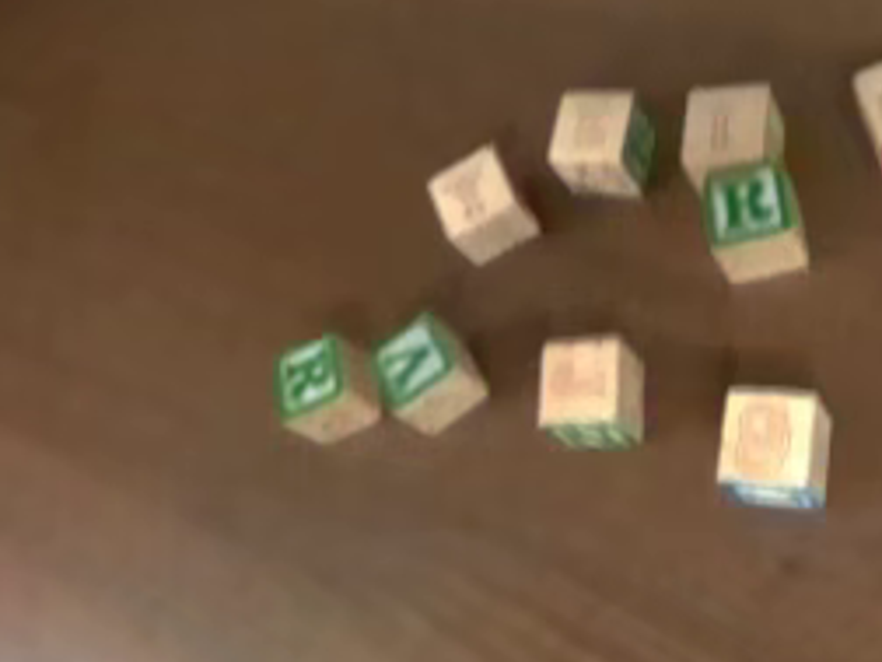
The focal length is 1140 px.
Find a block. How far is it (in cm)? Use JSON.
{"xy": [775, 450], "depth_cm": 36.3}
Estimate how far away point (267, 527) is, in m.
0.465
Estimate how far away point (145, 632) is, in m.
0.468
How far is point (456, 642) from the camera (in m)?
0.413
